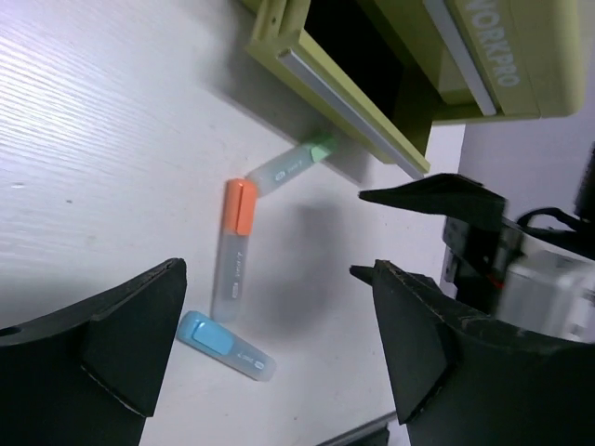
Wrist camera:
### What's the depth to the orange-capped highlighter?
29 cm.

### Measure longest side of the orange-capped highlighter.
12 cm.

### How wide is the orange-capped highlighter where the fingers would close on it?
2 cm.

